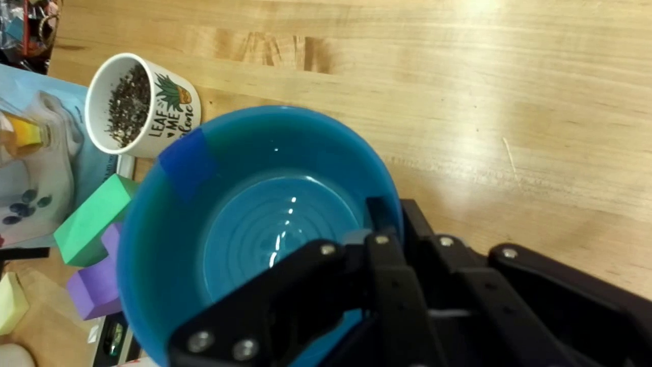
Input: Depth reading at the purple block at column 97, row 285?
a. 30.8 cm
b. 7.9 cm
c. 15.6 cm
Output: a
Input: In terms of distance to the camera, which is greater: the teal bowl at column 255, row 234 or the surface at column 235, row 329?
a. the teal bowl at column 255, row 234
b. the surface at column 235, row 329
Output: a
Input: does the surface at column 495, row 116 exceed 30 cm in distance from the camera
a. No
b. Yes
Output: a
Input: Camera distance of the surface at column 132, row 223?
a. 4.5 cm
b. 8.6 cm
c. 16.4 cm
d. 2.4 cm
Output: c
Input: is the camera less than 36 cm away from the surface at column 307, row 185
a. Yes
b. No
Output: a
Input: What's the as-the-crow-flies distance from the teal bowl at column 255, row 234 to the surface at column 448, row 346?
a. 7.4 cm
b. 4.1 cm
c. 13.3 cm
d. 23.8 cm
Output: c
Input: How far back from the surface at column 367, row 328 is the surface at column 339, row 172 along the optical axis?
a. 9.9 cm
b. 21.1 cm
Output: a
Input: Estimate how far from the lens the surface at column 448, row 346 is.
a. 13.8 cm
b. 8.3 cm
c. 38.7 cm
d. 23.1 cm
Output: b
